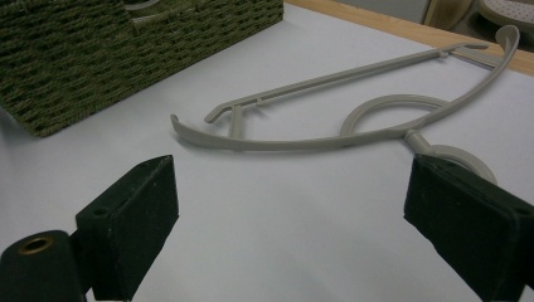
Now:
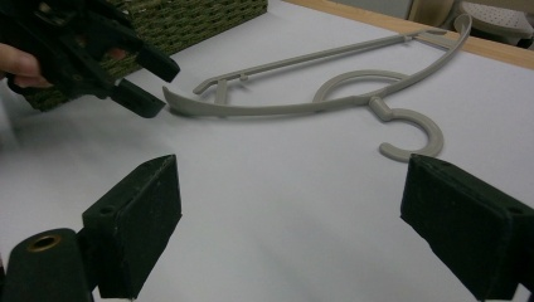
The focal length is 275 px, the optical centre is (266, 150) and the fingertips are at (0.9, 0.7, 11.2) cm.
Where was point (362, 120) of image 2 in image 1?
[397, 157]
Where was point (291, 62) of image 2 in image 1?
[313, 83]
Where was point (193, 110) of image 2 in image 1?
[205, 142]
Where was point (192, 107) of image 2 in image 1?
[203, 140]
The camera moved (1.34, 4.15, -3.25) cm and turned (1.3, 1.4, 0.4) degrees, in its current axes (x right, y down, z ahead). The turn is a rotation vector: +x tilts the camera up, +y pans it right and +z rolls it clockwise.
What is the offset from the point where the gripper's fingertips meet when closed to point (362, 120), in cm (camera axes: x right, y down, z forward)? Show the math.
In image 1: (397, 157)
Lens distortion: small
Without the rotation = (397, 157) rotated by (-1.3, -1.4, -0.4) degrees = (389, 162)
Disparity in y = 162 - 120 = 42 px
Pixels from centre = 162 - 150 = 12 px
Depth = (focal length * move down - pixels from centre * move ahead) / disparity = (275 * 4.15 - 12 * (-3.25)) / 42 = (1141.25 - (-39)) / 42 = 1180.25 / 42 = 28.1 cm
Right of the camera = (x - centre x) * depth / focal length = (362 - 266) * 28.1 / 275 = 9.8 cm
Down from the camera = (y - centre y) * depth / focal length = (120 - 150) * 28.1 / 275 = -3.1 cm
From the fingertips = (right, down, depth) - fingertips = (9.8, -3.1, 28.1) - (0.9, 0.7, 11.2) = (8.9, -3.8, 16.9) cm
Is that point where the fingertips would close? no
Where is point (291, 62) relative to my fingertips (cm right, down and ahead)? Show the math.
In image 1: (313, 83)
Lens distortion: small
Without the rotation = (313, 83) rotated by (-1.3, -1.4, -0.4) degrees = (305, 90)
Disparity in y = 90 - 62 = 28 px
Pixels from centre = 90 - 150 = -60 px
Depth = (focal length * move down - pixels from centre * move ahead) / disparity = (275 * 4.15 - (-60) * (-3.25)) / 28 = (1141.25 - 195) / 28 = 946.25 / 28 = 33.8 cm
Right of the camera = (x - centre x) * depth / focal length = (291 - 266) * 33.8 / 275 = 3.1 cm
Down from the camera = (y - centre y) * depth / focal length = (62 - 150) * 33.8 / 275 = -10.8 cm
From the fingertips = (right, down, depth) - fingertips = (3.1, -10.8, 33.8) - (0.9, 0.7, 11.2) = (2.2, -11.5, 22.6) cm
Is that point where the fingertips would close? no
